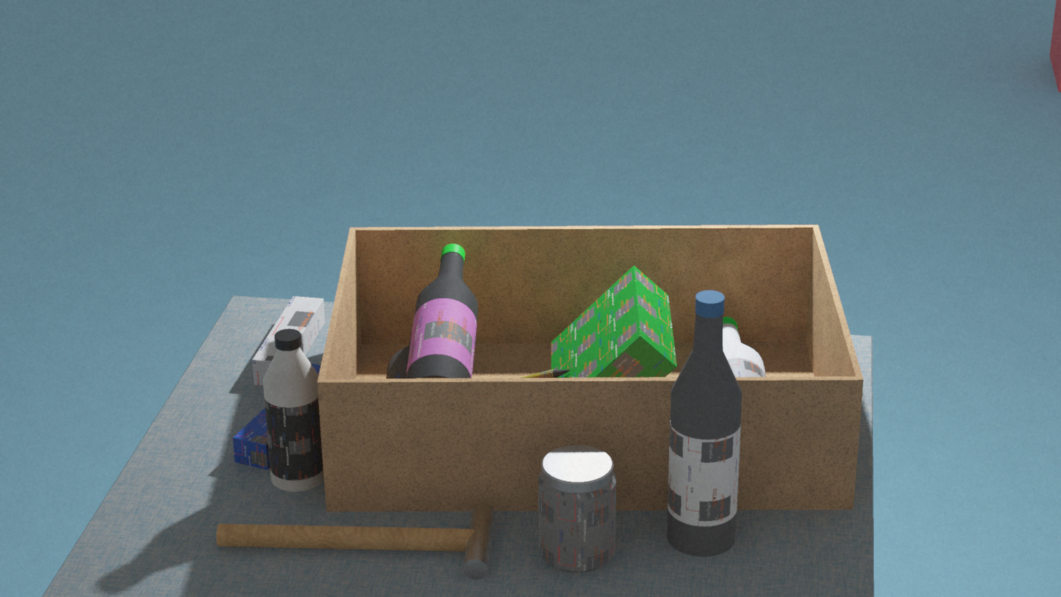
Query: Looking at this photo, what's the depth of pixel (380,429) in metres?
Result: 2.15
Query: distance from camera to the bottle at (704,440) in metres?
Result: 2.05
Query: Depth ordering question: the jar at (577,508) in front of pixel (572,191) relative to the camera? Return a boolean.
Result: True
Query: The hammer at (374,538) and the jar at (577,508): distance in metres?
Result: 0.23
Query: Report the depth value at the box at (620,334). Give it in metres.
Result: 2.30
